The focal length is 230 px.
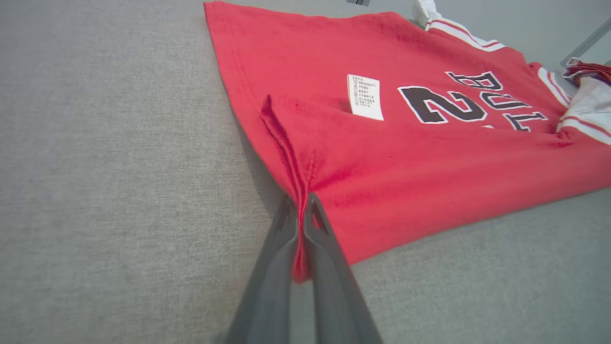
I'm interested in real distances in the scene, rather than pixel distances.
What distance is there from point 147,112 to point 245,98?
0.193 ft

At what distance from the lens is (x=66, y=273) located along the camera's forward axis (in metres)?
0.095

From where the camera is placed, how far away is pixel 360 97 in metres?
0.165

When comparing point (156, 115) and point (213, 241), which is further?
point (156, 115)

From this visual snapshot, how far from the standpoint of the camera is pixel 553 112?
0.809 ft

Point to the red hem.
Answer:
(300,215)

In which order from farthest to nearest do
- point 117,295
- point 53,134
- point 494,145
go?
point 494,145, point 53,134, point 117,295

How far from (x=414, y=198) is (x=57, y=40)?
0.273 meters

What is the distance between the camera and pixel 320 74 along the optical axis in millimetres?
191

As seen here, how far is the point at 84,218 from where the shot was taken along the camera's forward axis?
0.346 ft

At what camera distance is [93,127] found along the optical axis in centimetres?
12.8

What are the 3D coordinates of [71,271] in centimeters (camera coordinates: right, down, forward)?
(-9.8, 4.4, 9.5)

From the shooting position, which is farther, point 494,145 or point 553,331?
point 494,145

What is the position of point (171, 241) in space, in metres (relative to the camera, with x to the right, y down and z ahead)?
(-0.062, 0.034, 0.109)

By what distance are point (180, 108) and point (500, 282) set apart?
224 millimetres

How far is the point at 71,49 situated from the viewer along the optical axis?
0.522 feet

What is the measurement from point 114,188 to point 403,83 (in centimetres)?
22.3

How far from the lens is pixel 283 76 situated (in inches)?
7.05
